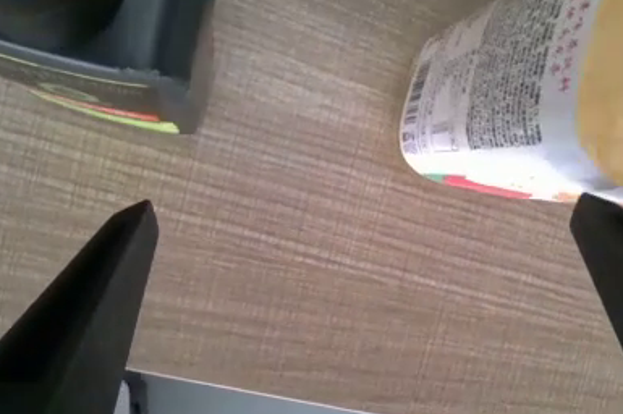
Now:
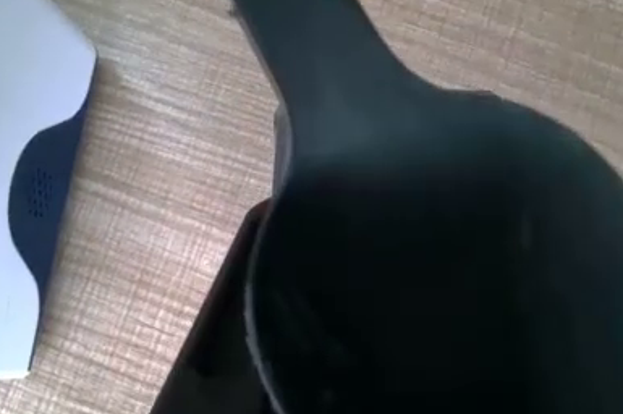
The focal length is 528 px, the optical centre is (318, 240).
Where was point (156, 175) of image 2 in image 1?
out of view
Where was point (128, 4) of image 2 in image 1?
out of view
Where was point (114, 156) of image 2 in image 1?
out of view
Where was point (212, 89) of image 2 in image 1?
out of view
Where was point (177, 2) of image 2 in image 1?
out of view
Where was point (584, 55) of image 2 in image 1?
out of view
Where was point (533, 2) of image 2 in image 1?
out of view
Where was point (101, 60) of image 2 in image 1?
out of view
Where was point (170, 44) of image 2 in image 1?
out of view
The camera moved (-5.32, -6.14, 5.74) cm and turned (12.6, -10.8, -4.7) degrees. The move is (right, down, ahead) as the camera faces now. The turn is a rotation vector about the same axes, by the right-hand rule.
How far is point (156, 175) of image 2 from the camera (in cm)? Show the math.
Same point in image 1: out of view, so can't triangulate
Depth by eye ~ 17.6 cm
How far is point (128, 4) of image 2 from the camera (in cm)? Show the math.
Same point in image 1: out of view, so can't triangulate
Depth by eye ~ 18.4 cm
